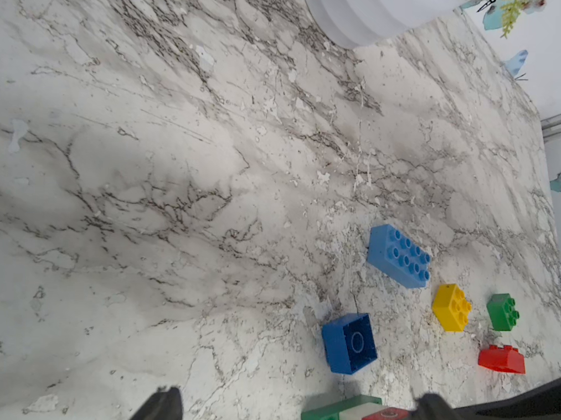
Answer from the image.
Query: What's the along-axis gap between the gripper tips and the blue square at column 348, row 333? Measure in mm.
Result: 136 millimeters
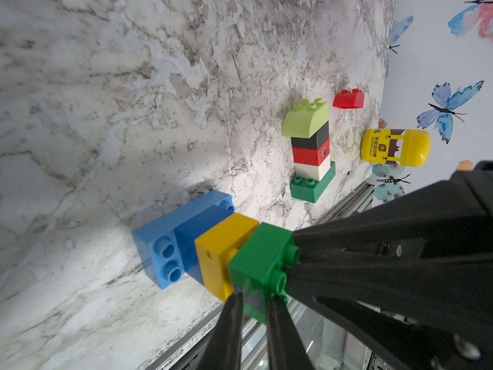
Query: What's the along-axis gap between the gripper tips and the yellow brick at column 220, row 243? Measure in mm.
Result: 15 millimeters
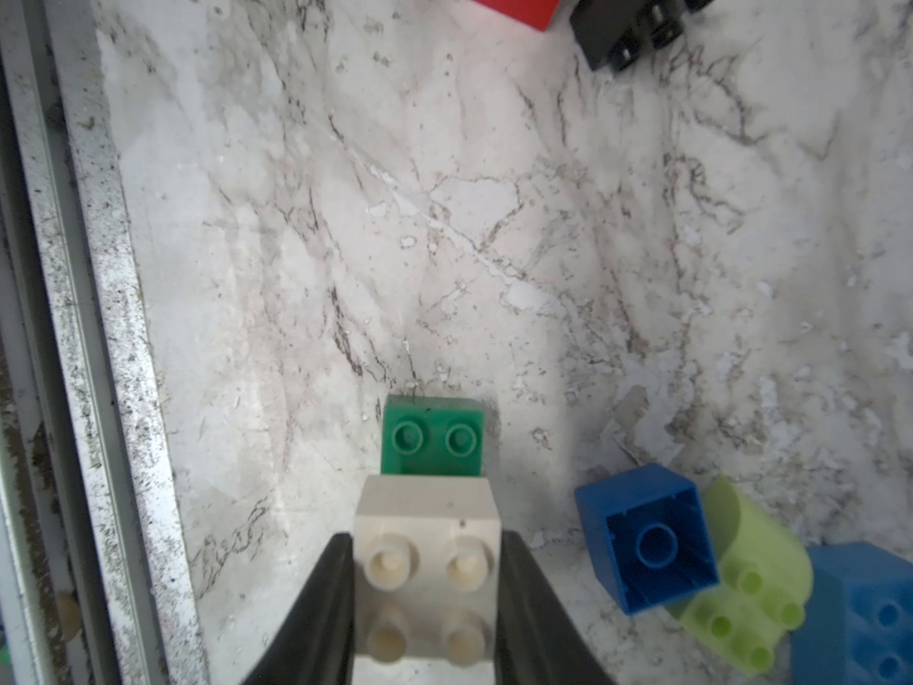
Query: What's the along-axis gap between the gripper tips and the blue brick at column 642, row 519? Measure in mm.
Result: 25 millimeters
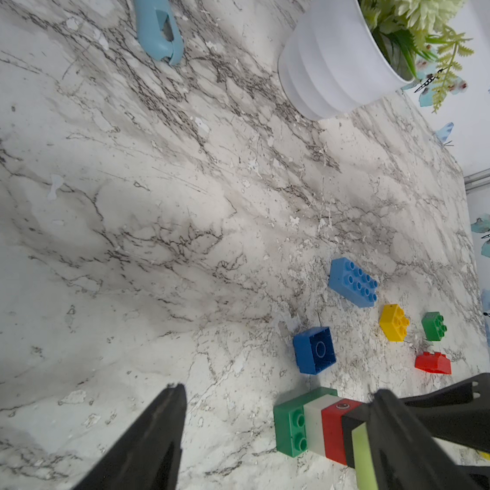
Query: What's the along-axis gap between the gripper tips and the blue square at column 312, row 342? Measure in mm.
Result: 137 millimeters
